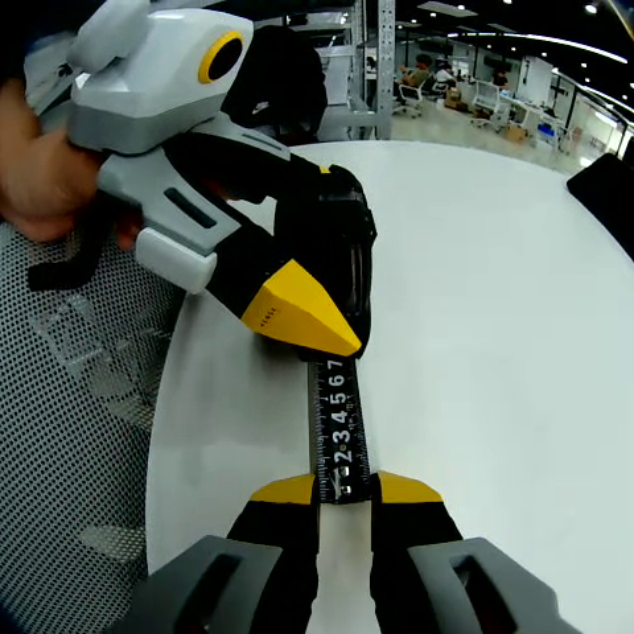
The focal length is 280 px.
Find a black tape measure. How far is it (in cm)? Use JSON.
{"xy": [341, 461], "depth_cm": 11.1}
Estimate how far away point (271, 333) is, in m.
0.115
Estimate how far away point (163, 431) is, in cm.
14.0
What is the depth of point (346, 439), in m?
0.116
